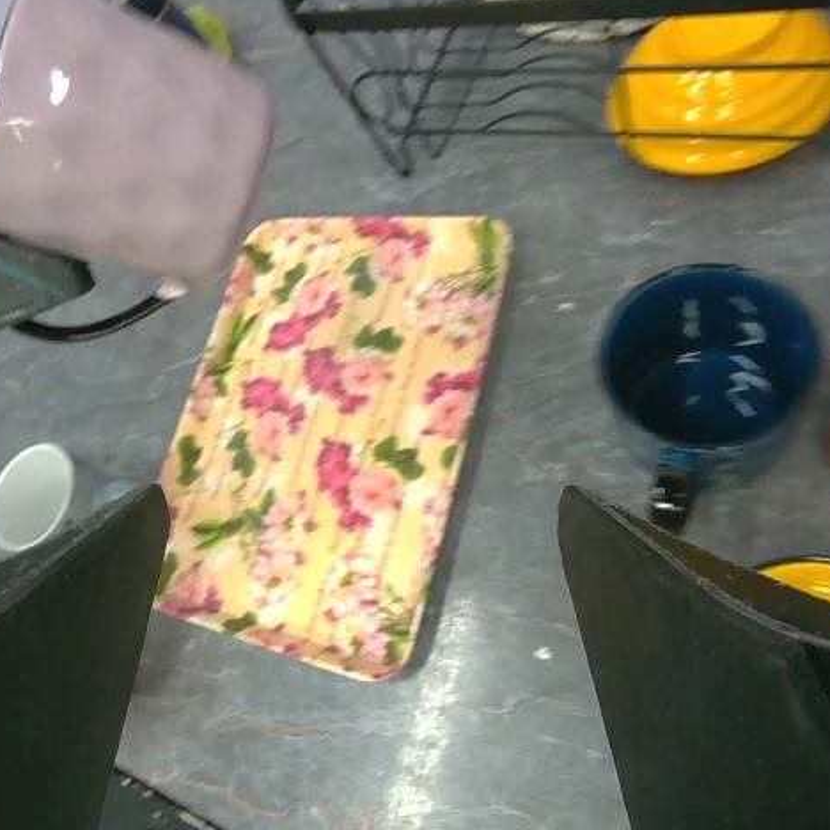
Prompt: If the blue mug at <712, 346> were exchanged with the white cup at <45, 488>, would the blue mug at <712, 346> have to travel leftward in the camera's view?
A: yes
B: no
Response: A

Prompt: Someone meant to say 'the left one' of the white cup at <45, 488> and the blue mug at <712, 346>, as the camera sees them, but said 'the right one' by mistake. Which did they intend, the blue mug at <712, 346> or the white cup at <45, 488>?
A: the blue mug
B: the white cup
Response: B

